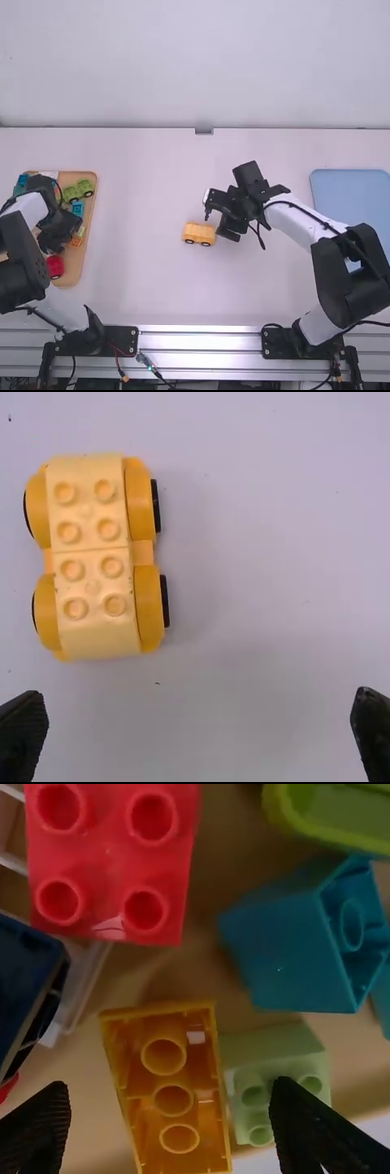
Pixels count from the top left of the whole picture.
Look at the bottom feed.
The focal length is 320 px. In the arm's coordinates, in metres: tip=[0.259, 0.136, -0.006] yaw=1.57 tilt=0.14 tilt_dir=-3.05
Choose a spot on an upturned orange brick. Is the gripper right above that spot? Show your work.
Upturned orange brick: at (172, 1100)
Going straight down, the gripper lands at: (171, 1097)
Gap right in the image ≈ 0.001 m
Gap up in the image ≈ 0.004 m
Image right, in the arm's axes = (cos(yaw), sin(yaw)) = (cos(1.57), sin(1.57)) = (0.001, 1.000)
Image up, in the arm's axes = (-sin(yaw), cos(yaw)) = (-1.000, 0.001)
Move = gap right × image right + gap up × image up = 0.001 × (0.001, 1.000) + 0.004 × (-1.000, 0.001) = (-0.004, 0.001) m
Goal = tip + move = (0.259, 0.136) + (-0.004, 0.001) = (0.255, 0.137) m
Distance to move = √((-0.004)² + 0.001²) = 0.004 m
Lined up (within 0.02 m)? 0.004 < 0.02, so yes
